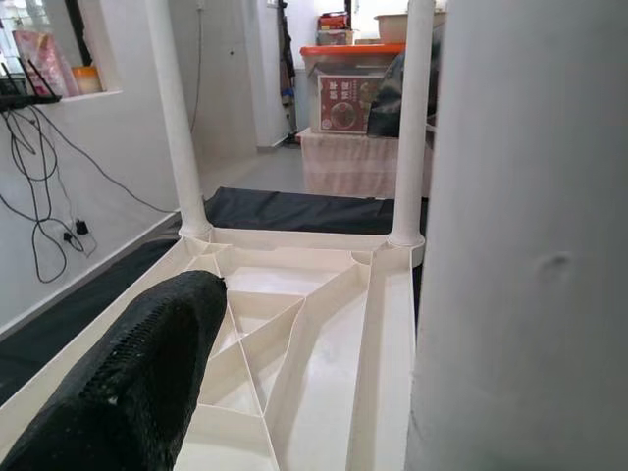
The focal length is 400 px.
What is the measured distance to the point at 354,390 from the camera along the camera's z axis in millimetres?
340

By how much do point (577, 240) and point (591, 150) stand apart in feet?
0.051

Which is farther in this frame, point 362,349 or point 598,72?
point 362,349

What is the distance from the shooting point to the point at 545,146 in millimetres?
69

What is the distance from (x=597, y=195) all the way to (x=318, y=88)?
122.8cm

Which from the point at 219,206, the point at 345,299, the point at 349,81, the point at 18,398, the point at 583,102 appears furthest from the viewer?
the point at 349,81

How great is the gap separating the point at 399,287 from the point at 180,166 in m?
0.293

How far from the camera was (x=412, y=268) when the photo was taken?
504 millimetres

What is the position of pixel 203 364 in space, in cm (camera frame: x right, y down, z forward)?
(-2.4, 2.9, 8.7)

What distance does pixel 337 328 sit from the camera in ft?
1.322

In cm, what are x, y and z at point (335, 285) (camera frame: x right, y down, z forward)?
(2.4, 6.1, 46.1)

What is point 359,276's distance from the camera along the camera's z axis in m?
0.483

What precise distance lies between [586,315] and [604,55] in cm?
5.6

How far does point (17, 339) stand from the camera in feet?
1.389

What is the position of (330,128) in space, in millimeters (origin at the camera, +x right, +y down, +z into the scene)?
(50, -327, 1247)

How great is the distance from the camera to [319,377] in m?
0.348

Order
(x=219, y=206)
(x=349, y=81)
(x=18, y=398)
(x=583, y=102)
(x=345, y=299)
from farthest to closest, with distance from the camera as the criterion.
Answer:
(x=349, y=81)
(x=219, y=206)
(x=345, y=299)
(x=18, y=398)
(x=583, y=102)

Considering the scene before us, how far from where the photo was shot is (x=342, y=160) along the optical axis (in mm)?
1246

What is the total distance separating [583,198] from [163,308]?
0.077m

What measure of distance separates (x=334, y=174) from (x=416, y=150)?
802mm

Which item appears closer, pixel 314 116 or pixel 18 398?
pixel 18 398

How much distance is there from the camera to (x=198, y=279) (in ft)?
0.301

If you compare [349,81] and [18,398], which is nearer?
[18,398]
